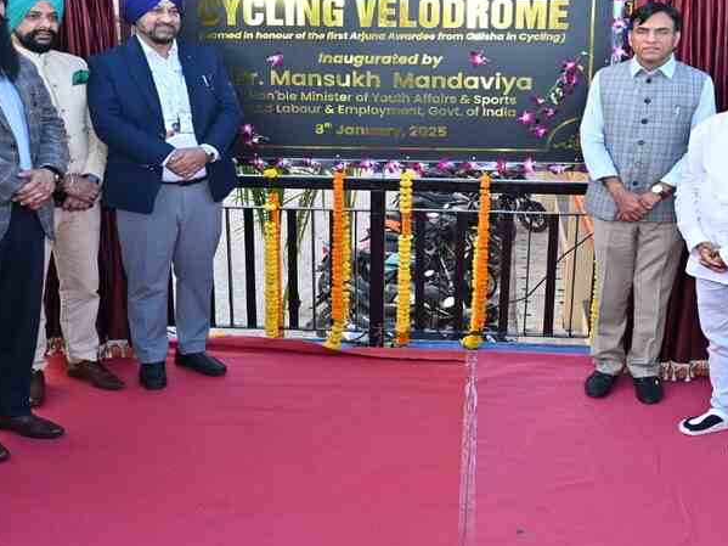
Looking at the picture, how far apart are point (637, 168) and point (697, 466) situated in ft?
3.54

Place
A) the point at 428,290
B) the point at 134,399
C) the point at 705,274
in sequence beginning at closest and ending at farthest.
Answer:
the point at 705,274 → the point at 134,399 → the point at 428,290

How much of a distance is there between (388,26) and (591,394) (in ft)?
5.64

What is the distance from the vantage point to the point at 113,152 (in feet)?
10.8

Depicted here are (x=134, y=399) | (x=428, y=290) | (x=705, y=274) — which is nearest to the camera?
(x=705, y=274)

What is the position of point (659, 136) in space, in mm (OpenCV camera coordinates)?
(1090, -502, 3016)

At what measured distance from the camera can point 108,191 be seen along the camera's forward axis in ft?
10.8

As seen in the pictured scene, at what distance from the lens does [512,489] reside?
8.81ft

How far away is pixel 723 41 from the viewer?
3219 millimetres

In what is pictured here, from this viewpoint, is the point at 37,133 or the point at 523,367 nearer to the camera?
the point at 37,133

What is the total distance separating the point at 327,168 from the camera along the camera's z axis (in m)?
3.67

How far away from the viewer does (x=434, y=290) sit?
20.8 ft

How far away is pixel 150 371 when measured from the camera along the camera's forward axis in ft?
11.4

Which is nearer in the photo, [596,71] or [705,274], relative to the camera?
[705,274]

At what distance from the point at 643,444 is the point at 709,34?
162 centimetres

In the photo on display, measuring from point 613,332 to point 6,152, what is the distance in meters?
2.32

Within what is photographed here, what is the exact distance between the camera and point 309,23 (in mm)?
3487

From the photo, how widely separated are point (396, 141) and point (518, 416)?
1271 millimetres

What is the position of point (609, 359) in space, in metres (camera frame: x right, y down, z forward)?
(0.99, 0.35, 3.37)

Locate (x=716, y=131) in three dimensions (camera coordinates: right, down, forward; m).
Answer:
(1.20, -0.48, 2.77)

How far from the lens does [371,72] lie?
139 inches

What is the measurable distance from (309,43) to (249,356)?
139 centimetres

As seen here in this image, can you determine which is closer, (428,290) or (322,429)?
(322,429)
